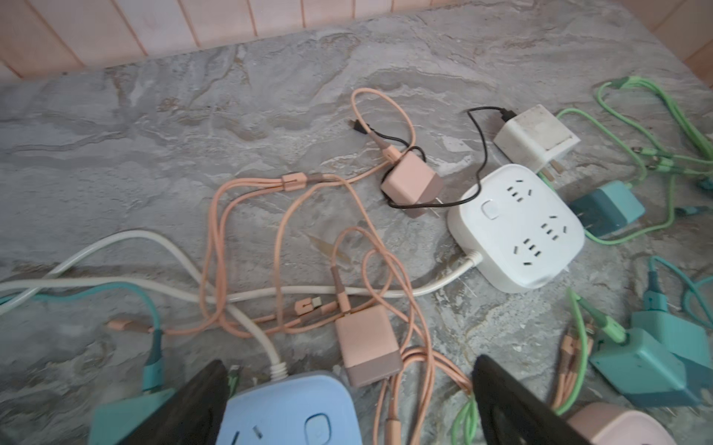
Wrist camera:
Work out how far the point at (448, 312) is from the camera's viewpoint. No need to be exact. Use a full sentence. From where the picture was taken, the point at (448, 312) is about 222 millimeters away.
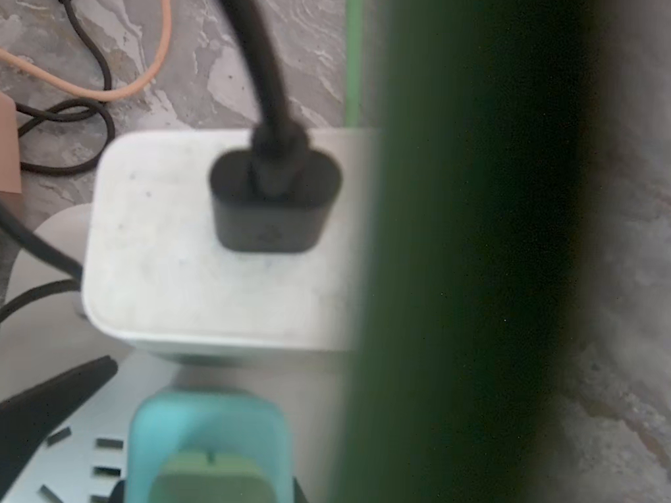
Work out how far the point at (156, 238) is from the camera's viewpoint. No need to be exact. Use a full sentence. From where the picture was taken, the point at (156, 238) is about 63 millimeters away.
